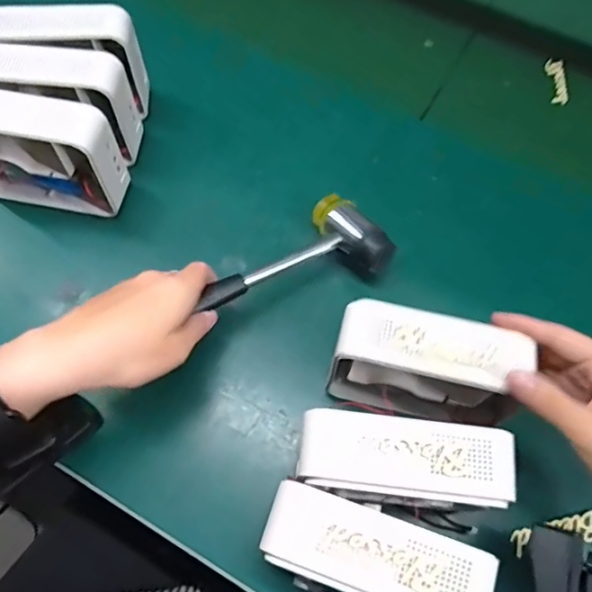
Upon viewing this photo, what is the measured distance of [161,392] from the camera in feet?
1.409

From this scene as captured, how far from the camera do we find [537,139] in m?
0.538

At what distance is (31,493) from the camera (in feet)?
1.853

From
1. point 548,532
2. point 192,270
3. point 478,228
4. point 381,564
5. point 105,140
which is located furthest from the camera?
point 478,228

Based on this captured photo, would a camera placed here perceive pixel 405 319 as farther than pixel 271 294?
No

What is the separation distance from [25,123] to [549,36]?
0.592 metres

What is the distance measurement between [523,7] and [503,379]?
0.548 m

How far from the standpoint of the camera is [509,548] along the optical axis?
1.182 feet

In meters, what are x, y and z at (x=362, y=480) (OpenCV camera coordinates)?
(0.038, 0.105, 0.297)

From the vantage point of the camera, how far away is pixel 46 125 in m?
0.402

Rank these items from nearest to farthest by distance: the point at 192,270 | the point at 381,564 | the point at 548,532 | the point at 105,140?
the point at 381,564, the point at 548,532, the point at 192,270, the point at 105,140

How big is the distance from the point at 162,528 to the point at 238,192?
0.966ft

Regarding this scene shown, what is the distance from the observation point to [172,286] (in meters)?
0.346

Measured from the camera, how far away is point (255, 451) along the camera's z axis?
0.392 meters

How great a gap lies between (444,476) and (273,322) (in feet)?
0.673

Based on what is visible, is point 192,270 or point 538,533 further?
point 192,270

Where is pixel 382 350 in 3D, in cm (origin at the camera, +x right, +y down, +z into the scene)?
(5.4, 3.4, 32.6)

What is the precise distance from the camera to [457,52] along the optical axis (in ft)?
1.933

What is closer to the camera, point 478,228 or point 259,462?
point 259,462

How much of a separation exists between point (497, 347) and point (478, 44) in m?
0.430

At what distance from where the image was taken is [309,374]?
0.447 m

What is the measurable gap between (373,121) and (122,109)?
254mm

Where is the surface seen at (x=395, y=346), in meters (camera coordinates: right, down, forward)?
(0.062, 0.032, 0.325)
